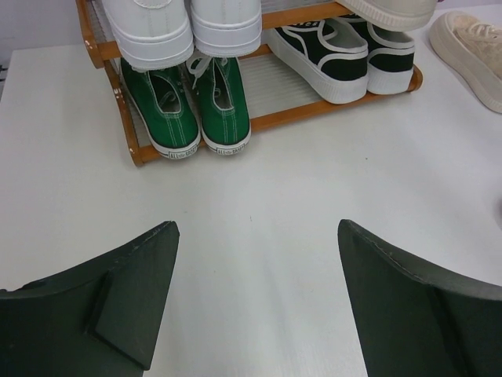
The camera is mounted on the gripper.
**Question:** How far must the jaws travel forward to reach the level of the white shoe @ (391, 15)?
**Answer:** 30.6 cm

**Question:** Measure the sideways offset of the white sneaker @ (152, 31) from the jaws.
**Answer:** Left by 9.7 cm

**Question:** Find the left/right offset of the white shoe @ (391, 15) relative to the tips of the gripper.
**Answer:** Right by 15.6 cm

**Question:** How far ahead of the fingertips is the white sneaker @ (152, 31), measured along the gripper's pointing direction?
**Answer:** 20.6 cm

